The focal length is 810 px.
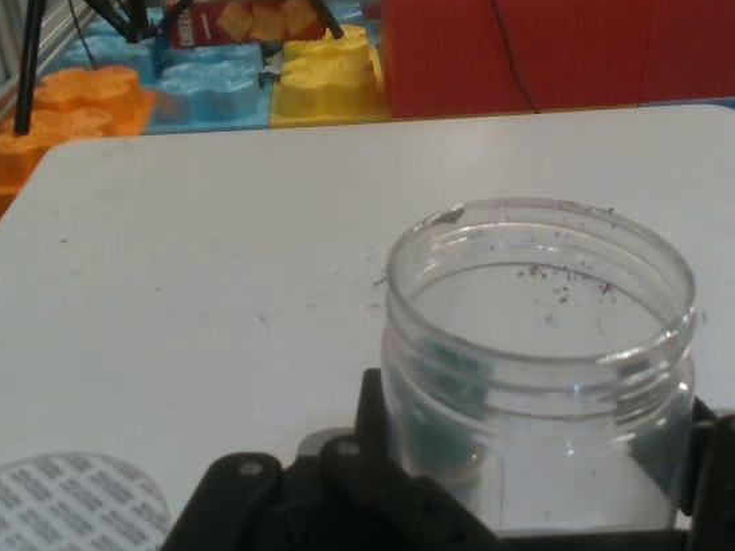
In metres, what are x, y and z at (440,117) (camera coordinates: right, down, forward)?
(0.084, -0.183, 0.932)

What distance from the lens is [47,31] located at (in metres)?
1.122

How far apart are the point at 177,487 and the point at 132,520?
0.168 metres

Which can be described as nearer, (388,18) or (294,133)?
(294,133)

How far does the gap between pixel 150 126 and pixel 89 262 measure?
456 mm

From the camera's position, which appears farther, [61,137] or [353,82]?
[353,82]

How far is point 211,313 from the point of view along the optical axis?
0.465 meters

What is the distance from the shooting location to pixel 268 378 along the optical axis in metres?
0.415

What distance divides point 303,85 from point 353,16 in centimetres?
28.5

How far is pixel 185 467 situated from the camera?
36.5 cm

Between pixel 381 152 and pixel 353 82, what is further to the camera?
pixel 353 82

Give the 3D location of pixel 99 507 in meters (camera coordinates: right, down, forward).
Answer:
(-0.065, 0.056, 0.198)

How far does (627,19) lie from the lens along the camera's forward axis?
2.940 ft

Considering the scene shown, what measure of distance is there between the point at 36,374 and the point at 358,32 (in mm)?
777

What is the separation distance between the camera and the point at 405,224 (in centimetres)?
54.4

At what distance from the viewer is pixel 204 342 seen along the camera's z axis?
441mm

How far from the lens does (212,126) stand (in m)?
0.920
